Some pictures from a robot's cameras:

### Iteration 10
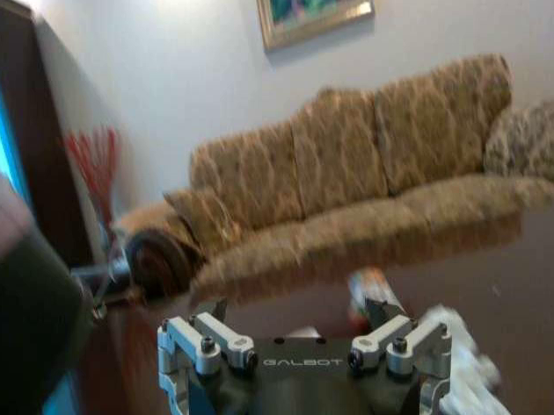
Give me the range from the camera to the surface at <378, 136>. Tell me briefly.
The camera is 1.74 m from the surface at <378, 136>.
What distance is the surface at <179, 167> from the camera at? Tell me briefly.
Around 2.24 m.
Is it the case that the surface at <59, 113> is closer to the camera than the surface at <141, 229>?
No
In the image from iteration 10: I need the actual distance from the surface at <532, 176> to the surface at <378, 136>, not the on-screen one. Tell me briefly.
Estimated: 0.75 m.
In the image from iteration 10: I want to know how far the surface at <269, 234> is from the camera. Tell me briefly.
Close to 1.60 m.

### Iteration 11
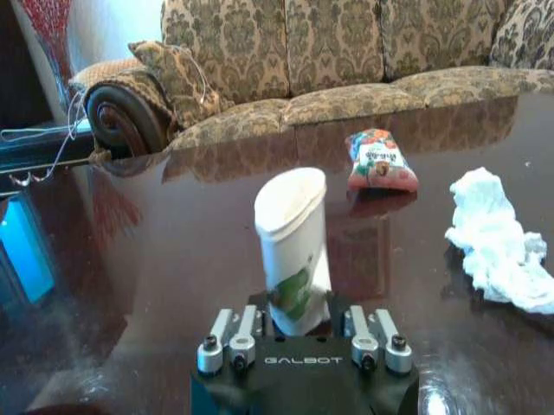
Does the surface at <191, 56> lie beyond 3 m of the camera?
No
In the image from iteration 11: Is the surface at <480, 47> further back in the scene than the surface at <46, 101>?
No
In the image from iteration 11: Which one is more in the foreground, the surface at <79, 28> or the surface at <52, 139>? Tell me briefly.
Should be the surface at <52, 139>.
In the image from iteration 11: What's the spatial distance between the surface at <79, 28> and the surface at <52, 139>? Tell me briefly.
Roughly 0.99 m.
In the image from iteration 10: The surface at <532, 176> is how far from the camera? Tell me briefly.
The depth is 1.22 m.
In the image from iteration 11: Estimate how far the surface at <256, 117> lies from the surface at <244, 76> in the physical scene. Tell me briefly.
Estimated: 0.48 m.
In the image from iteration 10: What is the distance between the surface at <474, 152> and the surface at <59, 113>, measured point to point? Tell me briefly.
It comes to 3.02 m.
